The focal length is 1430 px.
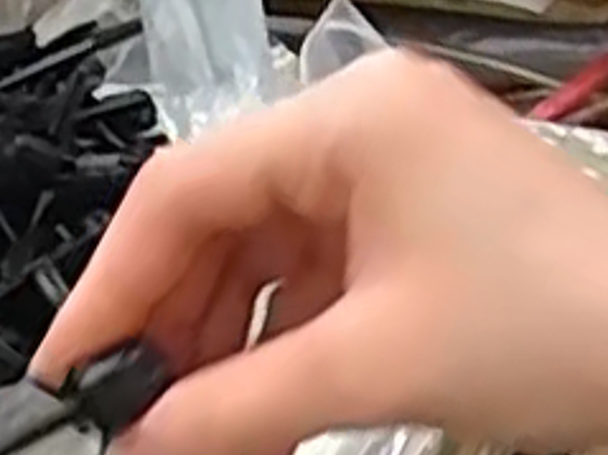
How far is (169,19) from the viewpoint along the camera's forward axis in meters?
0.388

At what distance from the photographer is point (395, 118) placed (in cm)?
24.8

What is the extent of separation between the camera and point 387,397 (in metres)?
0.246

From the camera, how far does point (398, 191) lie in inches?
9.78

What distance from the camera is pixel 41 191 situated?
1.383ft

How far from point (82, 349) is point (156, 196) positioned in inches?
1.32

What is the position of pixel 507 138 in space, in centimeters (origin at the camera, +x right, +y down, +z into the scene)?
(3.6, -1.6, 25.3)

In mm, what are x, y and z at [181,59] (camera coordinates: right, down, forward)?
(-31, -44, 386)

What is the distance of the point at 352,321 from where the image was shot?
247 mm

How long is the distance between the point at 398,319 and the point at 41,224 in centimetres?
20.3

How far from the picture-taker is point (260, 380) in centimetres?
25.4

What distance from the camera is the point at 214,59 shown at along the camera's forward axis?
392mm

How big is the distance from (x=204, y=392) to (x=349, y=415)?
28 mm

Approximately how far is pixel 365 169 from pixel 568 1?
0.503m

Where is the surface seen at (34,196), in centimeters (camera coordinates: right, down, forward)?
(-7.6, -0.8, 42.5)

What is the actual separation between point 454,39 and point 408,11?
1.20 inches

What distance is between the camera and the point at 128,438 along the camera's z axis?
0.271 metres
